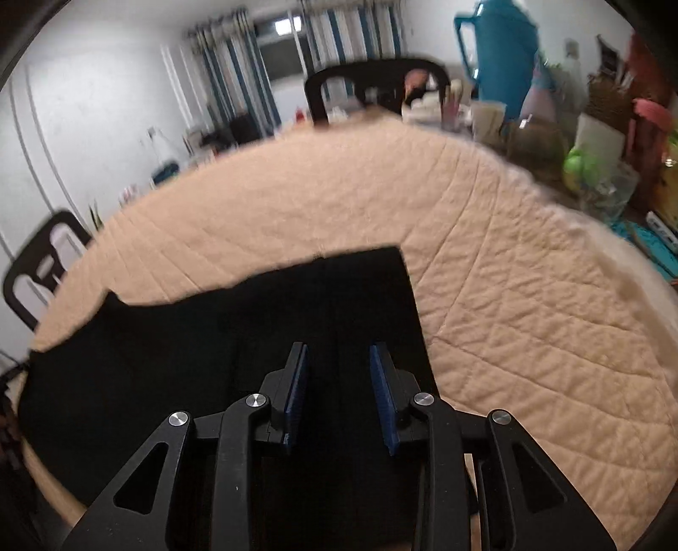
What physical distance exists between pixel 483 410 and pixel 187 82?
441.6 centimetres

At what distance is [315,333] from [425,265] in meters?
0.099

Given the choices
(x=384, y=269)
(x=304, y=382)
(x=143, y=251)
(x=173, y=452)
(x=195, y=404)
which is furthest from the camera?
(x=143, y=251)

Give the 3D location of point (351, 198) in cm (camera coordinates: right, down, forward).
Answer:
(1.7, -9.4, 27.9)

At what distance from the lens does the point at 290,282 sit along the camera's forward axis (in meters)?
0.181

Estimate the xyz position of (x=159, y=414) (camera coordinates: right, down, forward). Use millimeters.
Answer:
(-115, 84, 124)

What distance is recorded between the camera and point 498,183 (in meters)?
0.227

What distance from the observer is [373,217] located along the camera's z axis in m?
0.246

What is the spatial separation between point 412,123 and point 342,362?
0.510 m

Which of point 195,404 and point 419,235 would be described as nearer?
point 195,404

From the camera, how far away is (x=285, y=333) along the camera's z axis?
15.4cm

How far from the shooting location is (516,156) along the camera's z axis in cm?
29.9

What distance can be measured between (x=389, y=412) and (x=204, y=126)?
14.215ft

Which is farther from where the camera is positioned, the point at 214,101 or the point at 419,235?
the point at 214,101

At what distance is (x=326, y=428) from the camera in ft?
0.367

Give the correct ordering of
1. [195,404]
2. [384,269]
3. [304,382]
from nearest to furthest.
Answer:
[304,382], [195,404], [384,269]

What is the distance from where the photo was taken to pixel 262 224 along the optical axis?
28.1 centimetres

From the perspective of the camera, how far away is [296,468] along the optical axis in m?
0.100

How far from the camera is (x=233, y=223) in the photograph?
30.1 centimetres

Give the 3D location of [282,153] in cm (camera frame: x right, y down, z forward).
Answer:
(-10.8, -25.9, 46.7)

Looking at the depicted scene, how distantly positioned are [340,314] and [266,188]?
0.895 feet

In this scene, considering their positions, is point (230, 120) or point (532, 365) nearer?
point (532, 365)

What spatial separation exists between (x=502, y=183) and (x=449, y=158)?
9.4 cm
